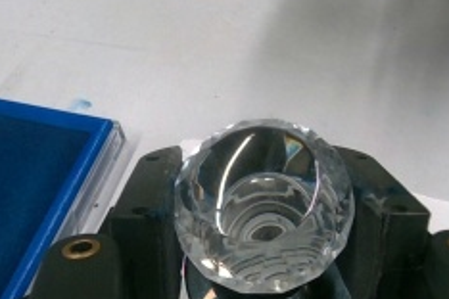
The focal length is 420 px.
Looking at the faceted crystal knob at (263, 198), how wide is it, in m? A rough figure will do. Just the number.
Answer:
0.04
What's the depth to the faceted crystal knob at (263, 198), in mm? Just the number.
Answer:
96
